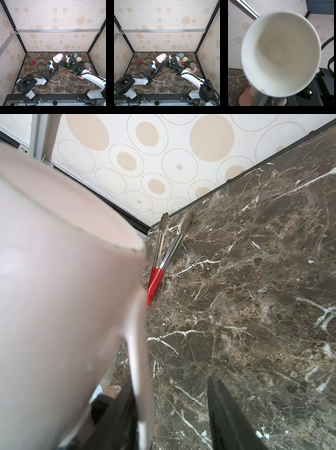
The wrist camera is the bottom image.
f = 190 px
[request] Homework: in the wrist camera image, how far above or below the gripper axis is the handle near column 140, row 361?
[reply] 1.0 inches up.
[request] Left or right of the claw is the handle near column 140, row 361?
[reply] Left.
